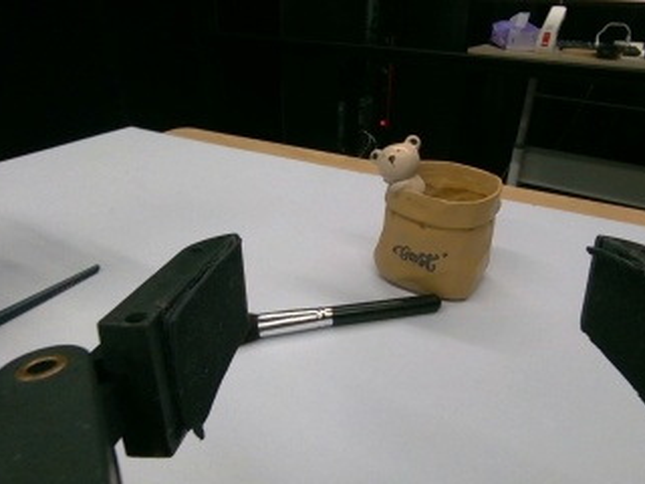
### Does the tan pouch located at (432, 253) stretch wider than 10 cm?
No

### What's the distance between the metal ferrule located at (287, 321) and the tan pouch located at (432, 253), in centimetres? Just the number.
10.2

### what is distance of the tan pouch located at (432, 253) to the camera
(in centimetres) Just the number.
28.7

